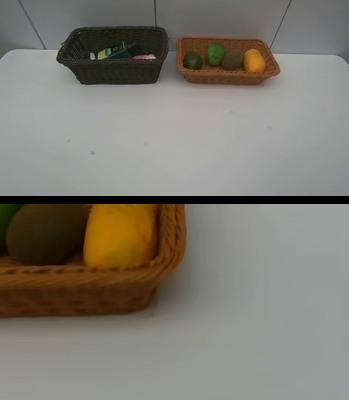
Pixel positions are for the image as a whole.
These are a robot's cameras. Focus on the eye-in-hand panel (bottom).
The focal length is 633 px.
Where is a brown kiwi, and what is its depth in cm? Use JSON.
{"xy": [48, 225], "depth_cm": 53.3}
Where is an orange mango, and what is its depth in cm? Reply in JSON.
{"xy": [121, 223], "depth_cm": 51.7}
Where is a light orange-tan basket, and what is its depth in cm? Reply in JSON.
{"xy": [16, 294], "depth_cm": 49.8}
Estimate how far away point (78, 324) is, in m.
0.530
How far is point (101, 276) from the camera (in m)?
0.475
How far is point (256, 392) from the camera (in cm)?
47.4
